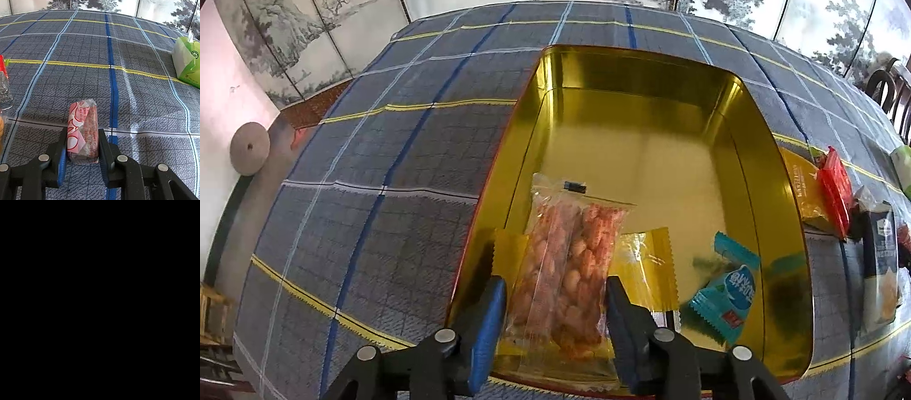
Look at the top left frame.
- the pink-and-white wrapped bar at column 82, row 131 breadth: 2.3 cm
- the pink-and-white wrapped bar at column 82, row 131 depth: 9.9 cm
